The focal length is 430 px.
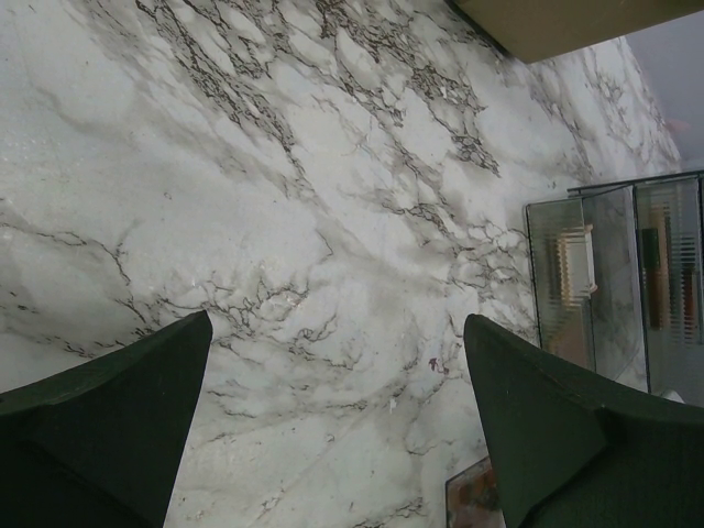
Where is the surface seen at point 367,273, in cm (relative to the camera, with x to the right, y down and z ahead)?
(0.7, 0.3, 26.4)

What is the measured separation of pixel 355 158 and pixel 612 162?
438mm

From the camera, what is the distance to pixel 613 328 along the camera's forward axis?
1.781 ft

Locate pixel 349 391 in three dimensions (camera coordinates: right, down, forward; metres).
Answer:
(-0.004, 0.072, 0.254)

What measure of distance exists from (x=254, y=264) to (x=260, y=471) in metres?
0.104

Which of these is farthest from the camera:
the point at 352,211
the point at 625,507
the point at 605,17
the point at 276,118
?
the point at 605,17

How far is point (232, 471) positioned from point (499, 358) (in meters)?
0.153

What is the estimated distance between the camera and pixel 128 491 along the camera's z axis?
3.76 inches

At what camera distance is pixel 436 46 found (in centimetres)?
30.9

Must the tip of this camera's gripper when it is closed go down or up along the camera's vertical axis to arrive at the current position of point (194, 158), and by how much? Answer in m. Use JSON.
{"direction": "up", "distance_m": 0.069}

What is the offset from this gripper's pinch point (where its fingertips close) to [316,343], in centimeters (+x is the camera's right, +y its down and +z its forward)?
(-1.5, 2.2, 8.9)

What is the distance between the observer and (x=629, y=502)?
0.064 metres

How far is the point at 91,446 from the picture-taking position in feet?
0.271

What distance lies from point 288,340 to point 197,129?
0.112 metres

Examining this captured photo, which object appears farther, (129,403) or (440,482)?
(440,482)

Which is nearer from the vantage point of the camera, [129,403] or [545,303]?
[129,403]

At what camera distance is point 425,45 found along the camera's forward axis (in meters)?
0.300

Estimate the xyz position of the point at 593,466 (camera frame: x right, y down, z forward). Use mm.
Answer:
(39, 32, 70)

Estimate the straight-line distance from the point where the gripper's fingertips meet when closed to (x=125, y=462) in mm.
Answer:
74

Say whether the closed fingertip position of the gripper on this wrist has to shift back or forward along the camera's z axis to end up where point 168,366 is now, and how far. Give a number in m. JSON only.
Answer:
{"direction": "back", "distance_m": 0.033}

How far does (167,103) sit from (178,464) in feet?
0.479

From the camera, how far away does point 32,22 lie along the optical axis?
0.155 meters

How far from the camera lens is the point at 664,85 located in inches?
26.09

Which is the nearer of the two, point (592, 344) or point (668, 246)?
point (592, 344)

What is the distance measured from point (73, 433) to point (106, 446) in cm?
1.2

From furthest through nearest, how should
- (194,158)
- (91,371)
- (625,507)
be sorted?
1. (194,158)
2. (91,371)
3. (625,507)

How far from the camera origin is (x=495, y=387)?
11.7 centimetres
